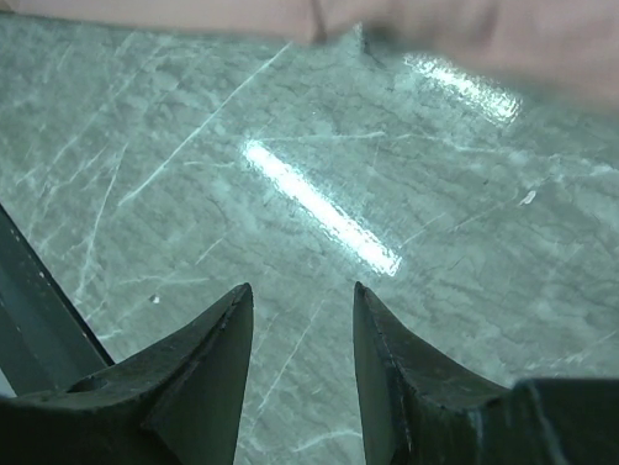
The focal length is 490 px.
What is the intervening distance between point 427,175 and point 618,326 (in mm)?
112

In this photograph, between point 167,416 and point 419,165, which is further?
point 419,165

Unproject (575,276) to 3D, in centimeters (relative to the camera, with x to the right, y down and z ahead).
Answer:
(12.1, 2.0, 21.7)

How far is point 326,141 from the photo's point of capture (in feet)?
0.932

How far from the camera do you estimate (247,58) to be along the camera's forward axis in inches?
12.32

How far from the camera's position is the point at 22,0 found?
1.490 feet

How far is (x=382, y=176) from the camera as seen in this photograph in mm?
266

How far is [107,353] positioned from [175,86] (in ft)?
0.710

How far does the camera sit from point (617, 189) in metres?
0.208

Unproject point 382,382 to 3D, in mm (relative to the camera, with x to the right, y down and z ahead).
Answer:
(12, 25, 79)

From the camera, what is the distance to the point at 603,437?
0.102 feet

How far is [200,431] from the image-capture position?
8.7 centimetres

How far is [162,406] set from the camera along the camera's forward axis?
0.067 meters

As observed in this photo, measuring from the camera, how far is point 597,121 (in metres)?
0.211

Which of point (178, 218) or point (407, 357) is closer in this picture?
point (407, 357)

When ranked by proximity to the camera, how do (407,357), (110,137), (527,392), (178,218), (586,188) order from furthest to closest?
(110,137), (178,218), (586,188), (407,357), (527,392)

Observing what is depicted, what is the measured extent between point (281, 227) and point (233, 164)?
5.7 cm

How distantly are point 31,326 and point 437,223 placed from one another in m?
0.385

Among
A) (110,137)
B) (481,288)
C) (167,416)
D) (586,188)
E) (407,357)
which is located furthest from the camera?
(110,137)

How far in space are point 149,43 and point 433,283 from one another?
27.2 centimetres

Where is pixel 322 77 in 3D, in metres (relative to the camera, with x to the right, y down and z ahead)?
(0.008, -0.090, 0.283)

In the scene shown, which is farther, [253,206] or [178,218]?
[178,218]

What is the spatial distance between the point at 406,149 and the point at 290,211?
8.1 cm
